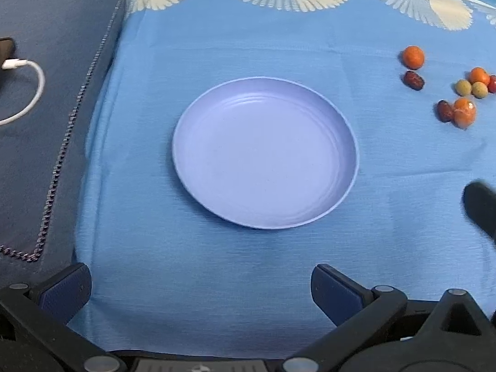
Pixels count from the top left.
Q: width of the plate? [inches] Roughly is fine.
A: 8
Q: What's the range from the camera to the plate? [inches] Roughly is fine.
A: 14
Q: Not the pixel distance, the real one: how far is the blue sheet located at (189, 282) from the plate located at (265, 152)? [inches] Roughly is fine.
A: 6
